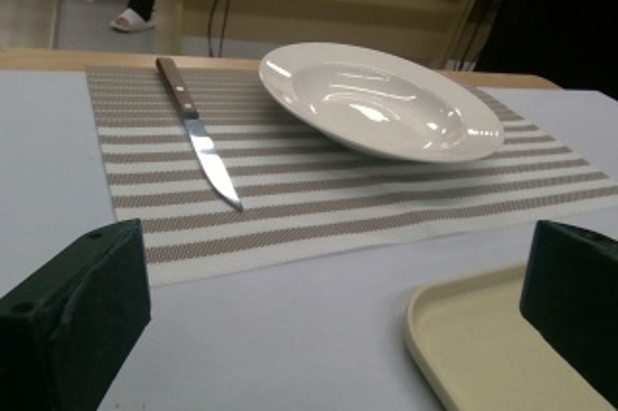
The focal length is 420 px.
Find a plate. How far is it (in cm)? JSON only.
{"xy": [375, 101], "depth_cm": 40.1}
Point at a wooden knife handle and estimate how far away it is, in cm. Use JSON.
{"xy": [170, 74], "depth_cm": 36.0}
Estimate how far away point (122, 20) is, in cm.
234.1
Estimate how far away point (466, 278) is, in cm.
23.0
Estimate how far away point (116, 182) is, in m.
0.254
